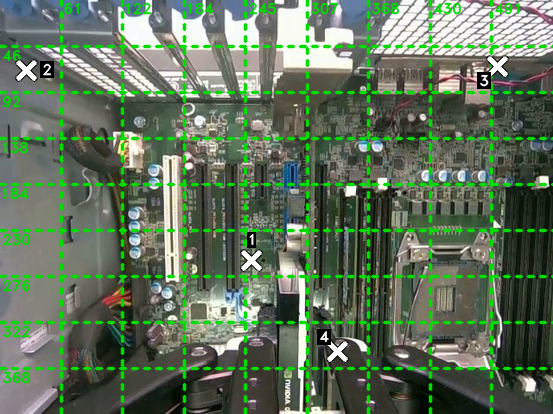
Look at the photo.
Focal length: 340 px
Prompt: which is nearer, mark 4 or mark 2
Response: mark 4

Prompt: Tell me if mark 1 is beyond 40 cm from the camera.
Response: no

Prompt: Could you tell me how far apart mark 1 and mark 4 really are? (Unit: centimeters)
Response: 15.3 cm

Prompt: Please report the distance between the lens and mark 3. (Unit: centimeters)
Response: 21.6 cm

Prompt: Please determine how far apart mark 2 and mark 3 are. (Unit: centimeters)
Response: 26.4 cm

